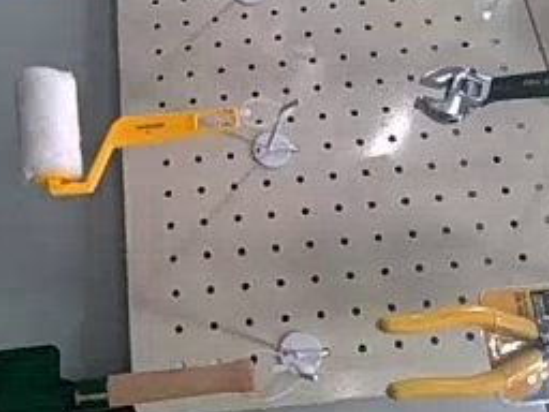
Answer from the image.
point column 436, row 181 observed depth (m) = 0.425
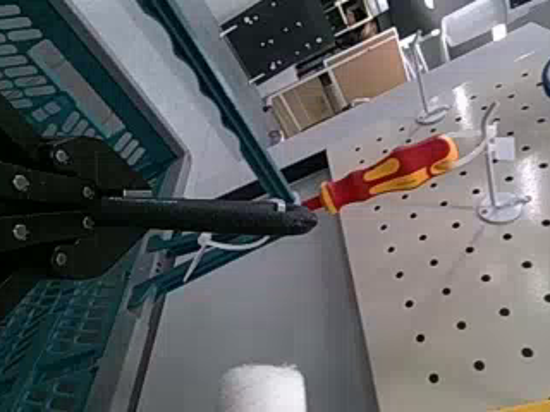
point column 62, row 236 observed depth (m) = 0.108
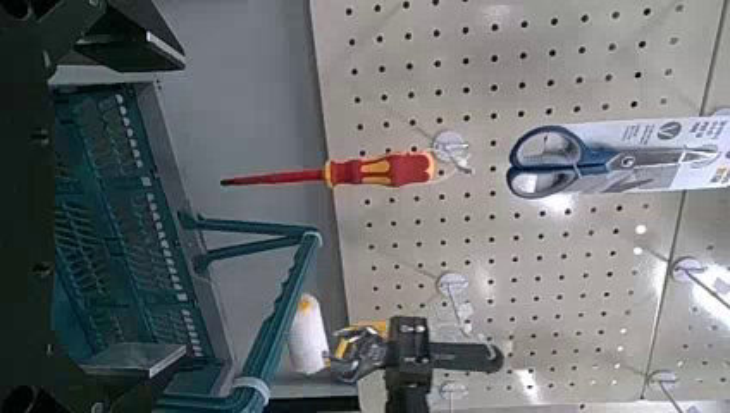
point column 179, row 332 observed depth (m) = 0.377
